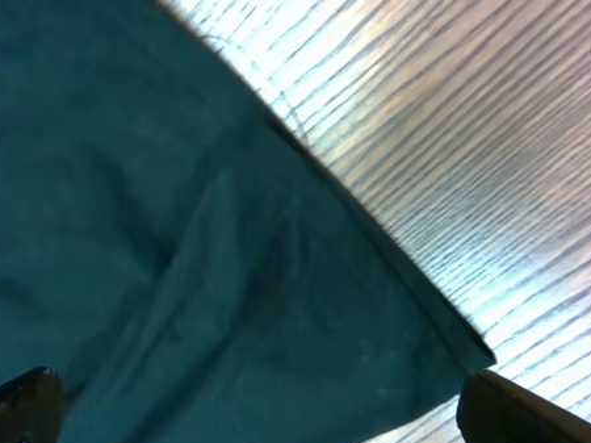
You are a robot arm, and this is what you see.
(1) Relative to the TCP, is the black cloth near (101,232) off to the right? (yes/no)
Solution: no
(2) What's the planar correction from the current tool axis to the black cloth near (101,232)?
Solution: 8.5 cm left, then 2.2 cm down
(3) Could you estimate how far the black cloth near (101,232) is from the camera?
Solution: 22.7 cm
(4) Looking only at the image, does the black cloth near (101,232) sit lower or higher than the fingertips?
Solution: higher
